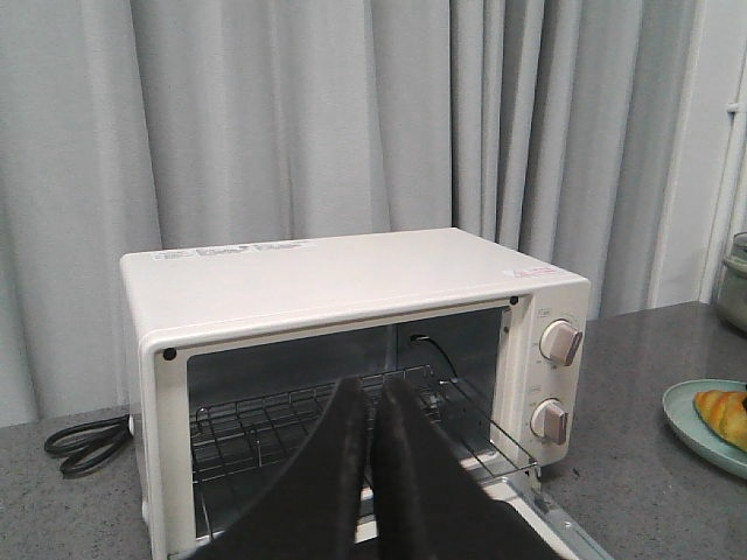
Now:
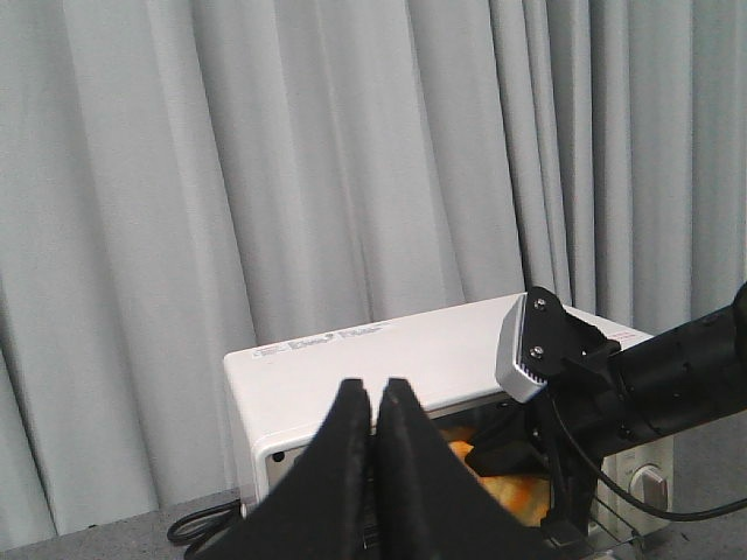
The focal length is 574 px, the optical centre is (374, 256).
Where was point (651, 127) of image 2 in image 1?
[592, 83]
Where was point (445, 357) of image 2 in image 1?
[364, 276]
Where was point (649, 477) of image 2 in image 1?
[551, 411]
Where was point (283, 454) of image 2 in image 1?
[174, 352]
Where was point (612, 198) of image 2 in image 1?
[546, 150]
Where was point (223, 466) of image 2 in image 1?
[116, 382]
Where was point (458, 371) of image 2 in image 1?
[375, 288]
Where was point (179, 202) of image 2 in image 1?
[83, 84]
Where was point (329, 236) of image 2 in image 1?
[254, 148]
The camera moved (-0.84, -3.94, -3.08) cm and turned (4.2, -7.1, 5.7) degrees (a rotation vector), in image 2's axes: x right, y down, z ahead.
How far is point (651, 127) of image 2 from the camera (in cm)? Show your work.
In image 1: (592, 83)
Lens distortion: small
With the camera's turn undone = (592, 83) rotated by (-4.2, 7.1, -5.7) degrees = (655, 95)
Disparity in y = 95 - 127 = -32 px
Pixels from centre = 95 - 256 = -161 px
Depth = (focal length · move down - pixels from centre · move ahead) / disparity = (574 · (-3.94) - (-161) · (-3.08)) / (-32) = (-2261.56 - 495.88) / (-32) = -2757.44 / (-32) = 86.2 cm
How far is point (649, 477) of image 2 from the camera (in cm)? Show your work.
In image 1: (551, 411)
Lens distortion: small
With the camera's turn undone = (551, 411) rotated by (-4.2, 7.1, -5.7) degrees = (656, 443)
Disparity in y = 443 - 477 = -34 px
Pixels from centre = 443 - 256 = 187 px
Depth = (focal length · move down - pixels from centre · move ahead) / disparity = (574 · (-3.94) - 187 · (-3.08)) / (-34) = (-2261.56 - (-575.96)) / (-34) = -1685.6 / (-34) = 49.6 cm
